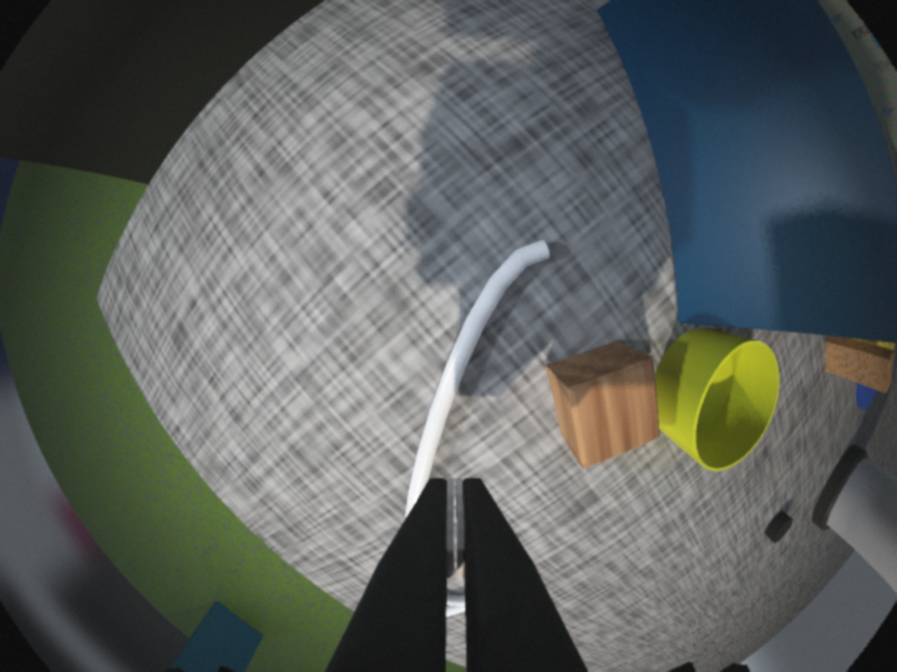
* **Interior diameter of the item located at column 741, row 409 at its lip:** 4.9 centimetres
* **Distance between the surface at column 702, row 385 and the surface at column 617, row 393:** 3.5 centimetres
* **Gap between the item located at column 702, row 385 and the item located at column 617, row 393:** 1.2 centimetres
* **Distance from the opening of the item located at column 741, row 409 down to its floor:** 3.0 centimetres
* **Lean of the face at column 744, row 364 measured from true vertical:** 1 degree
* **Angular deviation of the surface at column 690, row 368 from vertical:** 0 degrees
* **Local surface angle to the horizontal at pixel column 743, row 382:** 89 degrees
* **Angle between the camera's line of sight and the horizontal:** 80 degrees
